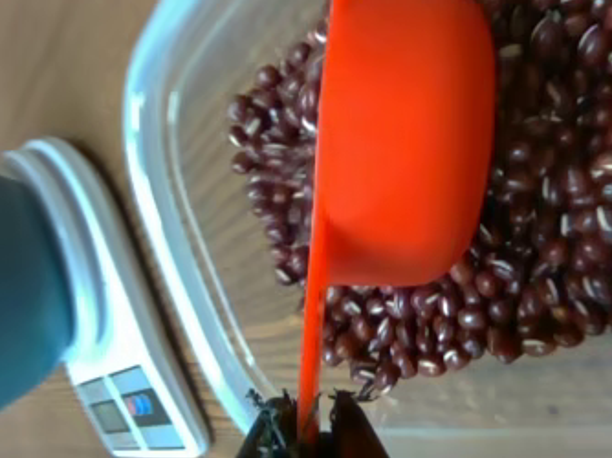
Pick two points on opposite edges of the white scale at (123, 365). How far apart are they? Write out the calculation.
Physical span ≈ 21.0 cm
Edges: (33, 142), (159, 457)
Span in the image = sqrt((159 - 33)^2 + (457 - 142)^2) = 339 px
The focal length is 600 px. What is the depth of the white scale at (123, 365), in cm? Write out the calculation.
Depth = focal length * physical span / span in the image = 600 * 21.0 / 339 = 37.2 cm
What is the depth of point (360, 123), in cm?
9.3
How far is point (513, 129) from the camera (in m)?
0.128
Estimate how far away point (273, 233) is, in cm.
16.8
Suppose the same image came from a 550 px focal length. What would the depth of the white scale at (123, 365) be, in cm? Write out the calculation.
Depth = focal length * physical span / span in the image = 550 * 21.0 / 339 = 34.1 cm
